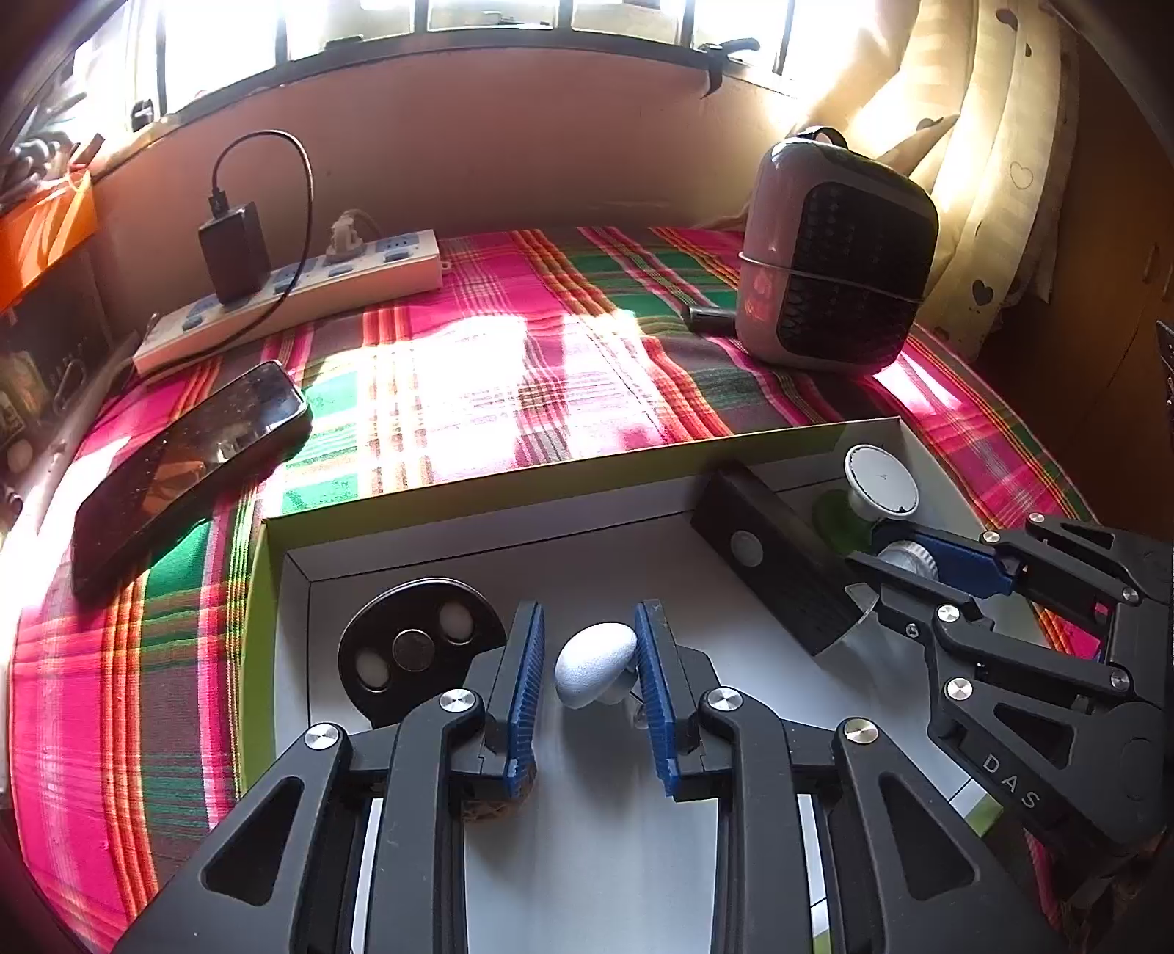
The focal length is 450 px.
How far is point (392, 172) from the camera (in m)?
0.316
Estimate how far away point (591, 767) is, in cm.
10.6
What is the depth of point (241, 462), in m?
0.156
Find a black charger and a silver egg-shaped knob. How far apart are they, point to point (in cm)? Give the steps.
Black charger: at (235, 253), depth ≈ 20.4 cm
Silver egg-shaped knob: at (593, 663), depth ≈ 10.3 cm
Gap in the image plane ≈ 31.8 cm
Depth gap = 20.4 - 10.3 = 10.1 cm
Total distance = √(gap in the image plane² + depth gap²) = √(31.8² + 10.1²) = 33.4 cm
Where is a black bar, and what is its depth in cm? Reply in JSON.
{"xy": [778, 558], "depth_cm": 12.5}
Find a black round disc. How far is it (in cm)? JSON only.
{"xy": [412, 650], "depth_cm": 10.2}
